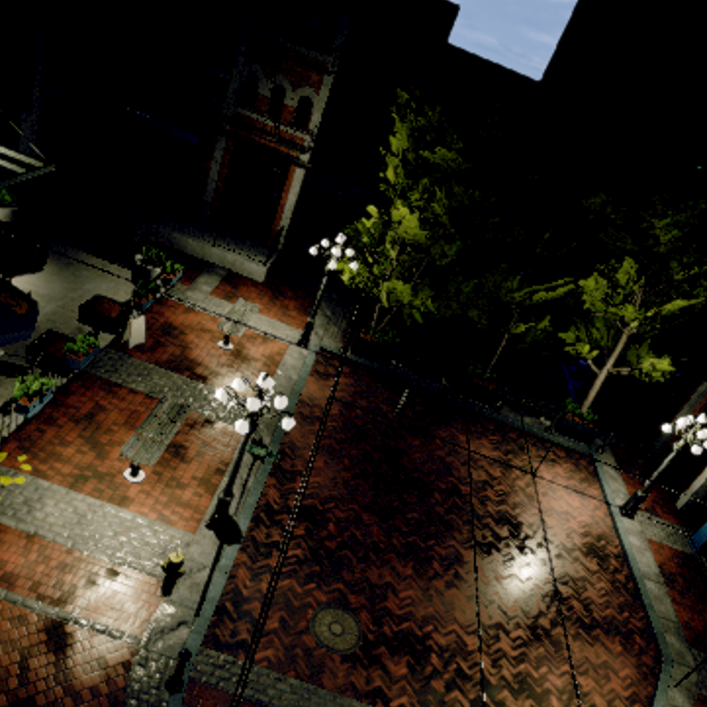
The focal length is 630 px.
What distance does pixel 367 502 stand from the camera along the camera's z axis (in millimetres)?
14686

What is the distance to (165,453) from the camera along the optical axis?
44.4 feet

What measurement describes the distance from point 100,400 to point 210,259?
9.65 metres

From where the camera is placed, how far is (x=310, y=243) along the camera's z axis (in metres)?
26.6

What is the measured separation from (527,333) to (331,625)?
11.2 m

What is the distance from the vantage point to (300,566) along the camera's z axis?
12253mm

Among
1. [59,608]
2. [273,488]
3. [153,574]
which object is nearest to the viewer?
[59,608]

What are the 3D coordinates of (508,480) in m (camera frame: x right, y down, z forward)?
(4.41, 3.66, 17.66)

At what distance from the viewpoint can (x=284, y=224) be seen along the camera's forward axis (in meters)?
24.2

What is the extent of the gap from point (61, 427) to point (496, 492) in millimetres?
11038

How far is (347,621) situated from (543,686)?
13.5 ft

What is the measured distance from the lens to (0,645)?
8805mm

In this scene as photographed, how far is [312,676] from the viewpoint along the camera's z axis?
403 inches

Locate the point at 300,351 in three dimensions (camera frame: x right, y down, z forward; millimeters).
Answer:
(-1647, -8, 19546)

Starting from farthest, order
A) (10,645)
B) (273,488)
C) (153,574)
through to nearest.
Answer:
(273,488), (153,574), (10,645)

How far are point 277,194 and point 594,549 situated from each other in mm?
16526

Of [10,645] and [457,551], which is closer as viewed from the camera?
[10,645]

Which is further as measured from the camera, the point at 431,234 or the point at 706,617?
the point at 431,234

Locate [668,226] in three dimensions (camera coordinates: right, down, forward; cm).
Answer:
(836, -331, 1712)

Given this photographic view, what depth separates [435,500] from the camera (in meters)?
15.7

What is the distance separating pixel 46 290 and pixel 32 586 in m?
9.94

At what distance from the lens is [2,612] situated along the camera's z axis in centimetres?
925

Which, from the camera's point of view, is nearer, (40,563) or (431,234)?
(40,563)
